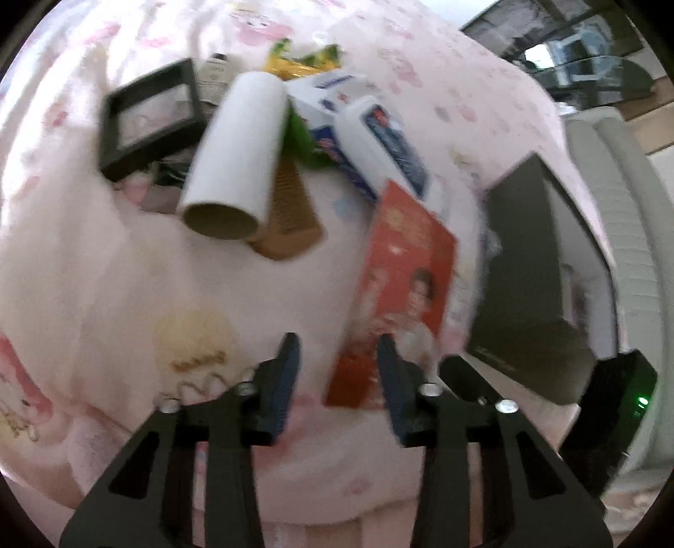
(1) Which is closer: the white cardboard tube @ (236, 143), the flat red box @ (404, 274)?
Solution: The white cardboard tube, it seems.
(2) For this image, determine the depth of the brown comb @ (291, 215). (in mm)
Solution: Maybe 146 millimetres.
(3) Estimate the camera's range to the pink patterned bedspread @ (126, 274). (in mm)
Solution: That's 90 millimetres.
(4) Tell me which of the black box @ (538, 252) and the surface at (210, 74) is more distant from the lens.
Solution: The black box @ (538, 252), by depth.
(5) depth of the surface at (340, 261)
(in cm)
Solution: Approximately 15.6 centimetres.
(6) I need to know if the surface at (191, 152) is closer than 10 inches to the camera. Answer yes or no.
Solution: yes
